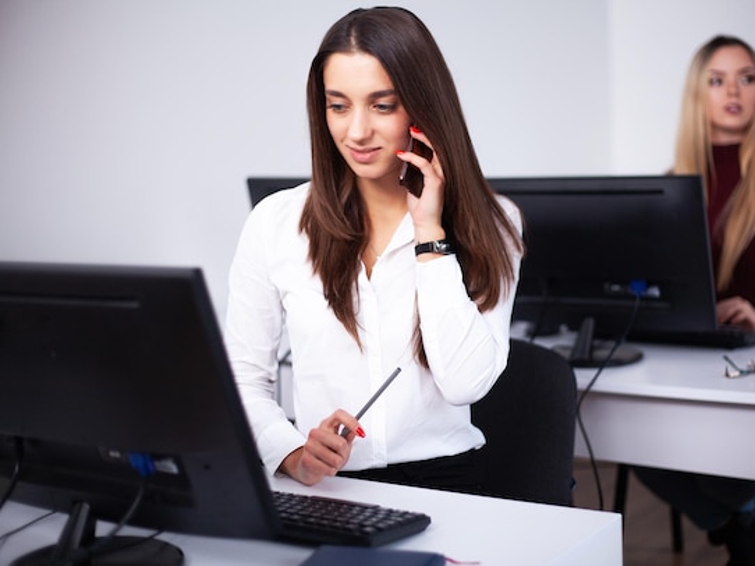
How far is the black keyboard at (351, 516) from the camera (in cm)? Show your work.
Edge pixels: (273, 506), (429, 525)
Actual span ≈ 18.5 cm
Span in the image = √((429 - 273)² + (525 - 506)²) = 157 px
Focal length ≈ 1120 px
Depth = focal length × actual span / span in the image = 1120 × 18.5 / 157 = 132.0 cm
